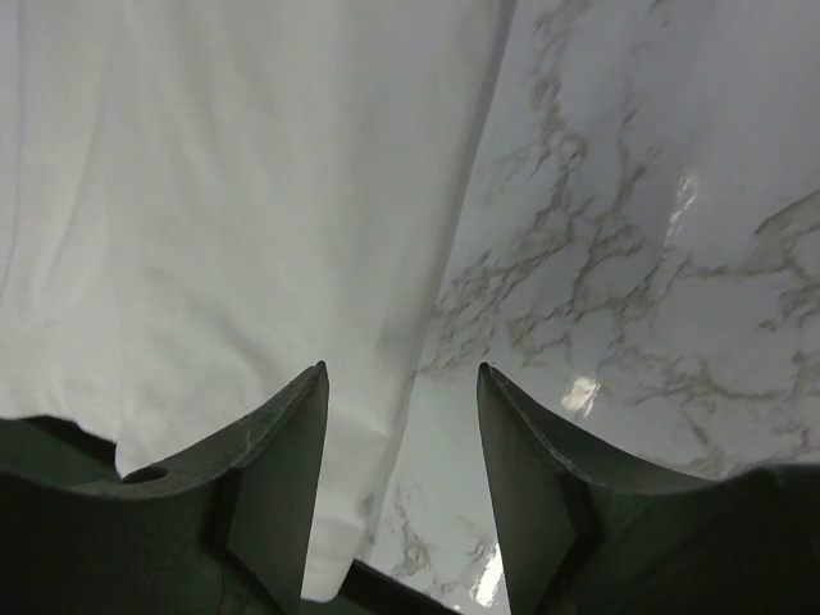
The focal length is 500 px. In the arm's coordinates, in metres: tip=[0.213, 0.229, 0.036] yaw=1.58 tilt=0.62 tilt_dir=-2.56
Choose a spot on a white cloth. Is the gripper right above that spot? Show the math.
White cloth: at (228, 173)
Spot straight below the gripper: (430, 342)
Gap right in the image ≈ -0.075 m
Gap up in the image ≈ 0.055 m
Image right, in the arm's axes = (cos(yaw), sin(yaw)) = (cos(1.58), sin(1.58)) = (-0.009, 1.000)
Image up, in the arm's axes = (-sin(yaw), cos(yaw)) = (-1.000, -0.009)
Move = gap right × image right + gap up × image up = -0.075 × (-0.009, 1.000) + 0.055 × (-1.000, -0.009) = (-0.054, -0.075) m
New position = tip + move = (0.213, 0.229) + (-0.054, -0.075) = (0.159, 0.154) m
Length of the move = √((-0.054)² + (-0.075)²) = 0.092 m
Lined up (within 0.02 m)? 0.092 ≥ 0.02, so no
